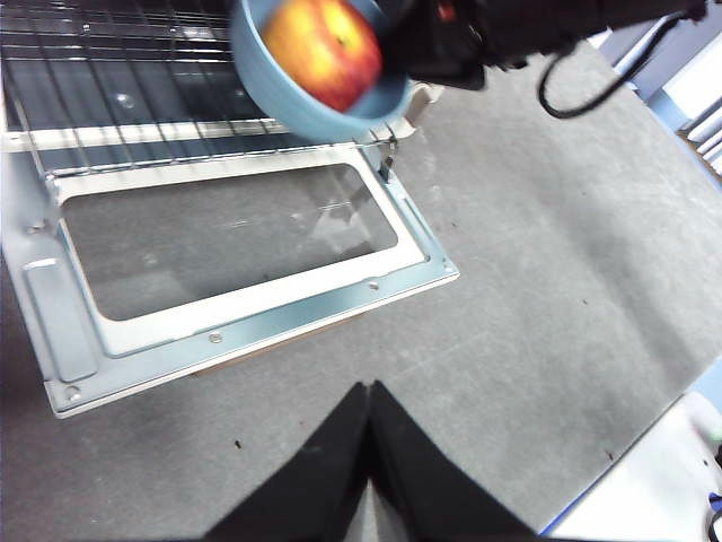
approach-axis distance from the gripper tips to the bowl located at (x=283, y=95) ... 0.221 m
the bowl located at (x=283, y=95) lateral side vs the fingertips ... left
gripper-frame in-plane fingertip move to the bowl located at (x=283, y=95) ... 0.053 m to the left and 0.062 m up
